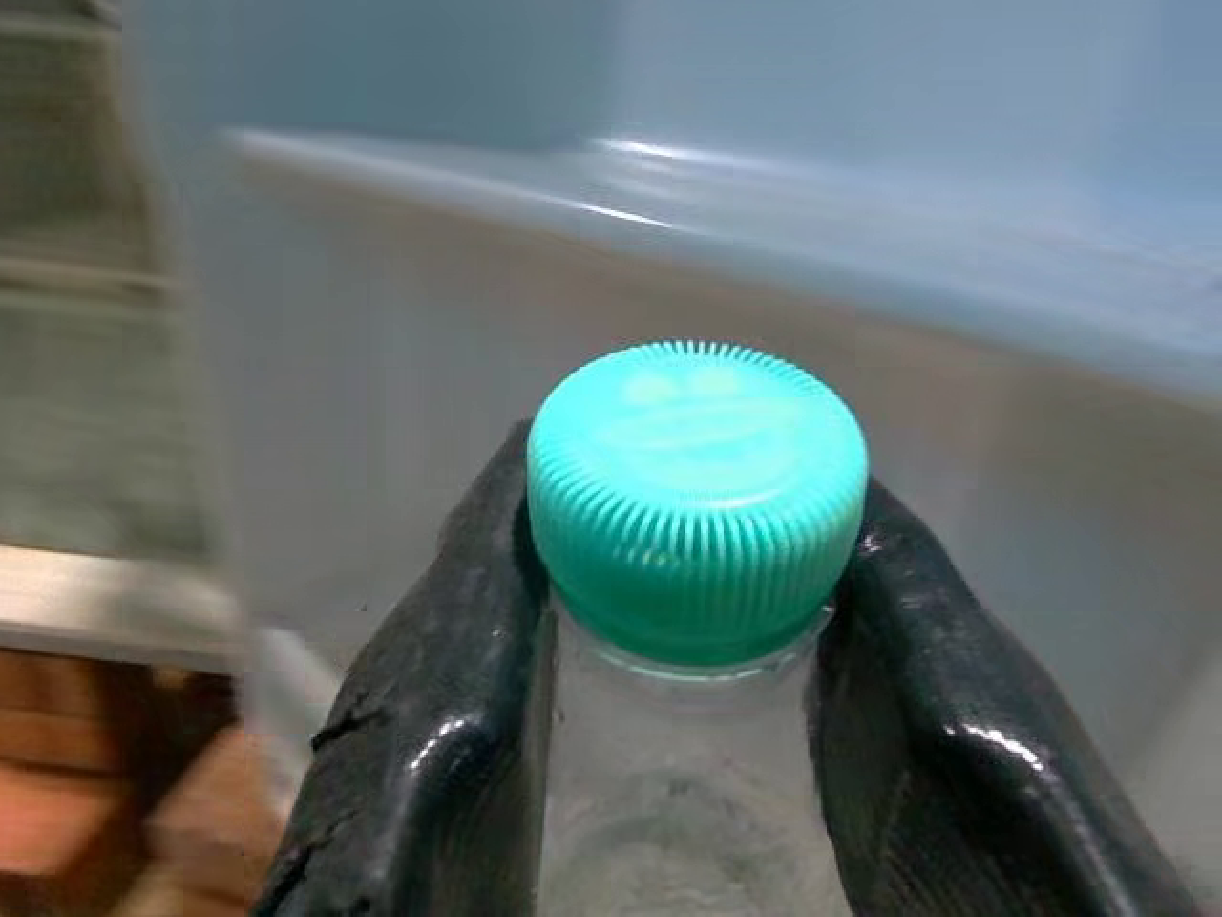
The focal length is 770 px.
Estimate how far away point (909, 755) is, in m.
0.061
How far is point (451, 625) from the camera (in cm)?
6.4
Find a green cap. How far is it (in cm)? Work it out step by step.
Position in the image: (697, 469)
Opposite edges: (529, 504), (862, 504)
Size in the image = 862 - 529 = 333 px
True size ≈ 3.0 cm
Distance = focal length · true size / size in the image = 770 · 3.0 / 333 = 6.9 cm
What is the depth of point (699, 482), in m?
0.065
